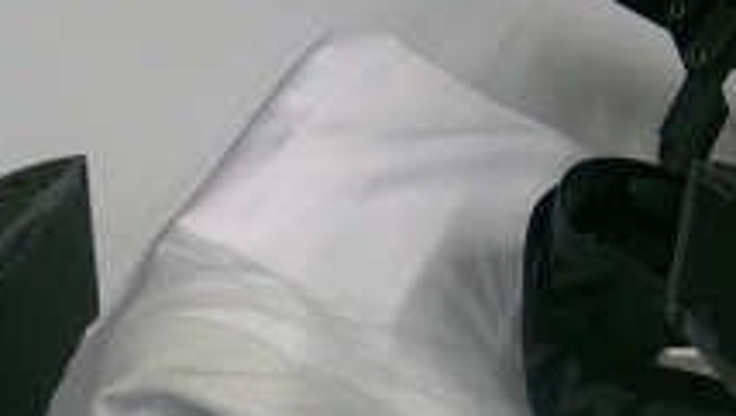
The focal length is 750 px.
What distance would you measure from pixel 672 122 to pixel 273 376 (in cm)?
18.3

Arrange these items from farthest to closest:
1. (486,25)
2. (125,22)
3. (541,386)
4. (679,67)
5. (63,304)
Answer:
(679,67), (486,25), (125,22), (541,386), (63,304)

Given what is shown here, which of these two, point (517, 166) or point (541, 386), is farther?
point (517, 166)

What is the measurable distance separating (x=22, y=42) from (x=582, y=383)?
199 millimetres

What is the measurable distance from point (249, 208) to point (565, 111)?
175mm

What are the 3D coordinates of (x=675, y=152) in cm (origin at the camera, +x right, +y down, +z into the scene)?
(10.5, -1.9, 26.1)

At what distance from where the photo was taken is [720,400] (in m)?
0.171

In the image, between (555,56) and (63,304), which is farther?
(555,56)

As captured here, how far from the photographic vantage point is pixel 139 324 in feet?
0.513

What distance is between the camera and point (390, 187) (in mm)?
261

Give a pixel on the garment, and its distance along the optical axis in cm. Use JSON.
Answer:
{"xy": [366, 166], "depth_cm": 26.3}

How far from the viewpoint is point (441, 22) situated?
1.166ft

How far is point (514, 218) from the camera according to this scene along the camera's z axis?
0.275 metres

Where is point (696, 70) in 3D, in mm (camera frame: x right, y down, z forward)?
(116, -49, 268)

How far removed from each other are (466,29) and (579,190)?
7.08 inches

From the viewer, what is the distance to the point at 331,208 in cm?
24.4

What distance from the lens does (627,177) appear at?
0.673ft

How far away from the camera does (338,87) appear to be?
286 mm
